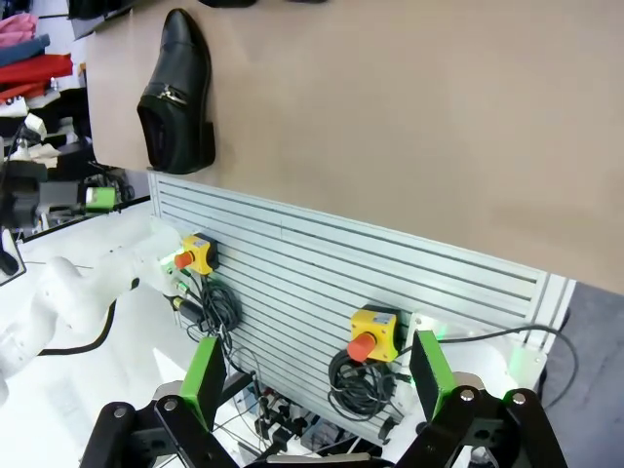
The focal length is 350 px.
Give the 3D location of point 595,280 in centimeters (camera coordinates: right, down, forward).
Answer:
(28.5, 4.0, 27.3)

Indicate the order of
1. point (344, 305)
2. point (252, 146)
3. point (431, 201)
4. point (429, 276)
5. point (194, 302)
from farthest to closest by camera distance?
1. point (194, 302)
2. point (344, 305)
3. point (429, 276)
4. point (252, 146)
5. point (431, 201)

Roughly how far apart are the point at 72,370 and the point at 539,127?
171.6cm

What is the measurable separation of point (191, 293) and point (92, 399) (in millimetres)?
961

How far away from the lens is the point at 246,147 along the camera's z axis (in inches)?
19.51

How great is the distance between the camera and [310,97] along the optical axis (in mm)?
404

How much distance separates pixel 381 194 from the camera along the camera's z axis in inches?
15.46

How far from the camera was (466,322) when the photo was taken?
1.719ft

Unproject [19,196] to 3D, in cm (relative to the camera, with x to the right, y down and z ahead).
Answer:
(-35.0, -5.3, 31.8)

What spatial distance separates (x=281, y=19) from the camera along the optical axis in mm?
384

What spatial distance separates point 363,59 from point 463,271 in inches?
13.25

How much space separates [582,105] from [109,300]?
94.7cm

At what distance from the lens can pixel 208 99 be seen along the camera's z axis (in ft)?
1.675

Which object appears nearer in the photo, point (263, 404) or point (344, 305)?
point (344, 305)

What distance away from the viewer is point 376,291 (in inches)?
24.19

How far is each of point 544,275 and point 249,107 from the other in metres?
0.481

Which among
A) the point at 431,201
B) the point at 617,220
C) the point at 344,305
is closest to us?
the point at 617,220

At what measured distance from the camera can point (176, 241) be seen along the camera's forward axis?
91.6cm

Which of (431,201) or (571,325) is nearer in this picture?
(431,201)

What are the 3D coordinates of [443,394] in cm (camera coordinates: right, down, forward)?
(4.1, 4.9, 9.9)

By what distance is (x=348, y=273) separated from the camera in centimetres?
64.0

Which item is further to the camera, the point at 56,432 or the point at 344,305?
the point at 56,432

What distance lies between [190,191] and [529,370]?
0.836 metres
